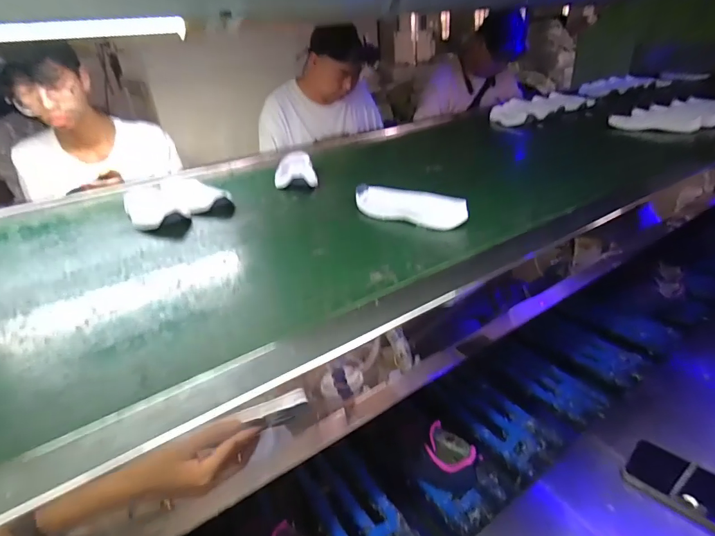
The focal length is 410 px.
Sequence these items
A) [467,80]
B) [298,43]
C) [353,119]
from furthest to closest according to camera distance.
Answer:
[467,80] > [353,119] > [298,43]

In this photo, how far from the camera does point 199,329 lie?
14.90 inches

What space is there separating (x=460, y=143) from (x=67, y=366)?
1212mm

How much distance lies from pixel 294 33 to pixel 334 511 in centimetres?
147.0

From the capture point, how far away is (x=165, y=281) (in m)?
0.461

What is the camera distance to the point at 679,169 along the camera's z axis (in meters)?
0.756

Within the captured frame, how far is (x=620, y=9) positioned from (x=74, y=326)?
214.1 centimetres

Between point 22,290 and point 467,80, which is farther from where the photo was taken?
point 467,80

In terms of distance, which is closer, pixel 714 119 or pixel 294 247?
pixel 294 247

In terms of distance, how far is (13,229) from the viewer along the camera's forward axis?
67.1cm

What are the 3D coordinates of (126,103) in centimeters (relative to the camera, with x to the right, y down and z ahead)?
(-106.5, -76.4, 195.0)

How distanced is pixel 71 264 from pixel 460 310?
2.097 feet

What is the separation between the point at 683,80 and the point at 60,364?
1.884 metres

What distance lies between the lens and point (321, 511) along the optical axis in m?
0.607

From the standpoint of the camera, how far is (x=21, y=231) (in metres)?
0.659

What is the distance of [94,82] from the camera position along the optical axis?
1.833 meters

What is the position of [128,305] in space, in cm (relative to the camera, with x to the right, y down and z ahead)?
(-23.0, 3.8, 42.4)

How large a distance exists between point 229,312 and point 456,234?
28.7 cm

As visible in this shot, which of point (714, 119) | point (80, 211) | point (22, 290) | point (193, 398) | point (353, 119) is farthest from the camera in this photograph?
point (353, 119)

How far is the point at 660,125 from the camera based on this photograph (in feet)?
3.273

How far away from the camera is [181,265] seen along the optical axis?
1.629 feet

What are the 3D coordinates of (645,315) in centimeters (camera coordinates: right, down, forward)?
(61.1, 10.2, 85.6)

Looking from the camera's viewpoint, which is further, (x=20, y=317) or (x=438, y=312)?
(x=438, y=312)
